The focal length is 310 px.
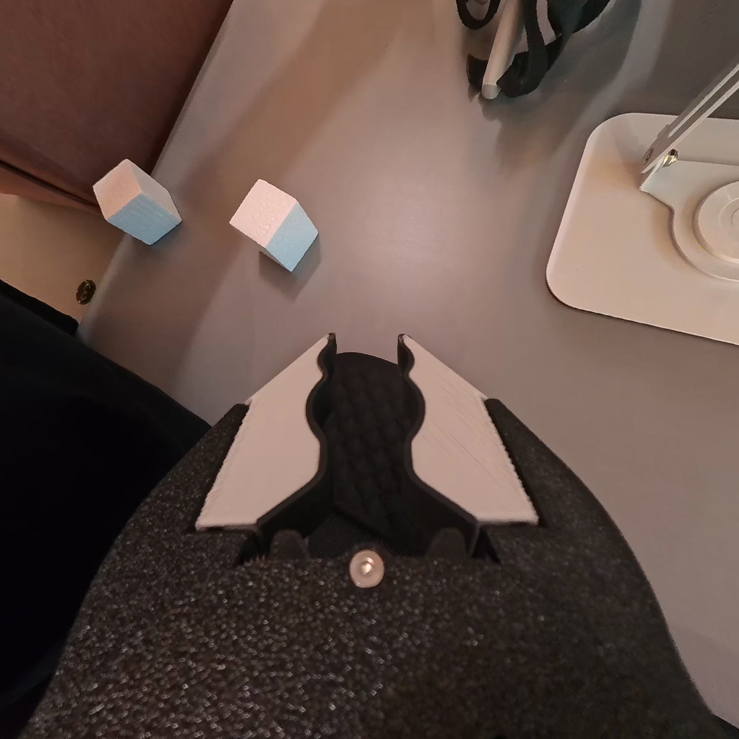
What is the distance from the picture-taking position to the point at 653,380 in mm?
224

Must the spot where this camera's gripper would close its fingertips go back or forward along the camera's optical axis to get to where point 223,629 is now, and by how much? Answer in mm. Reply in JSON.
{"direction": "back", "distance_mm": 108}

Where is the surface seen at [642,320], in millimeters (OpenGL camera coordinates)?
(202, 37, -229)

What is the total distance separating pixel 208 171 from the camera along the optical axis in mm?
355

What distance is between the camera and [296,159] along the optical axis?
328 millimetres

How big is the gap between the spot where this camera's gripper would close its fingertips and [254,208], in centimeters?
20.0

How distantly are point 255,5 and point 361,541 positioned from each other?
60.3 cm

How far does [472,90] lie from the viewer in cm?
29.1

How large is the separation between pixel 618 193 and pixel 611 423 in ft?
0.593

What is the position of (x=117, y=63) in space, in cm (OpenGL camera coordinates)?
(-27.0, 32.8, -33.2)

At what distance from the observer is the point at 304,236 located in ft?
0.957

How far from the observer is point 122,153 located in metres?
0.367

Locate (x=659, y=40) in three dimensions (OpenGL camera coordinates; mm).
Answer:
(241, 273, -257)

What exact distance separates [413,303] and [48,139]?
1.318 ft

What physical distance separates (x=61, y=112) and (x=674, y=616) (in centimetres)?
66.8

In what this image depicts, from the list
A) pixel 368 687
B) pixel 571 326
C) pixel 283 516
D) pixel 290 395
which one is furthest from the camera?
pixel 571 326

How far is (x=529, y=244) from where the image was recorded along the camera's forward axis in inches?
10.18

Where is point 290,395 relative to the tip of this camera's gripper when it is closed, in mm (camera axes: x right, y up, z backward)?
(-24, -22, 56)

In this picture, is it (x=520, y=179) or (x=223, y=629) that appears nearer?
(x=223, y=629)

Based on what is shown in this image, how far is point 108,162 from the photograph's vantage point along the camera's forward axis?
36.0cm

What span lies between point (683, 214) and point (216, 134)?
45.7cm

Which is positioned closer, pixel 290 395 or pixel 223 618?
pixel 223 618

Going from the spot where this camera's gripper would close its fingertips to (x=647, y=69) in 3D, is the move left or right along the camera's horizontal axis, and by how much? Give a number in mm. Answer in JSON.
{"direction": "right", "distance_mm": 230}

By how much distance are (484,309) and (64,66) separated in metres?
0.463

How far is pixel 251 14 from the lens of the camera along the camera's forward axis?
0.374 metres

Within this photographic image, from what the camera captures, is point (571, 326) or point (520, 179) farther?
point (520, 179)

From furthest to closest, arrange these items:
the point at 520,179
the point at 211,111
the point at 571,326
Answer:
the point at 211,111 > the point at 520,179 > the point at 571,326
